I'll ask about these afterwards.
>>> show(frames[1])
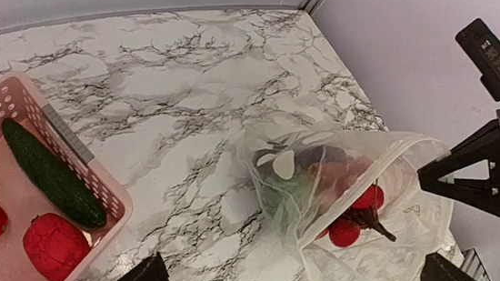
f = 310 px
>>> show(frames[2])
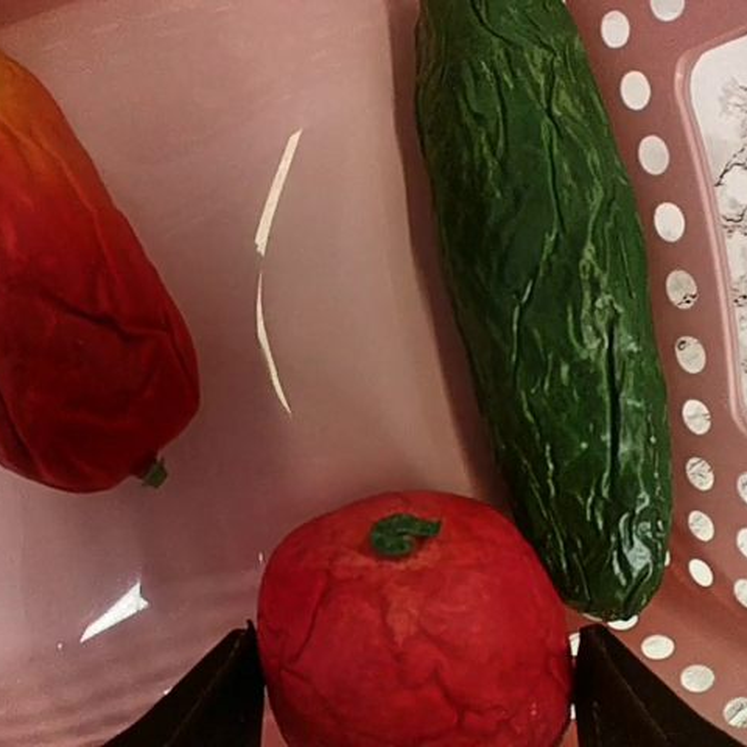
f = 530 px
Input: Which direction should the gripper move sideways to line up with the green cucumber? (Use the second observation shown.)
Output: Right
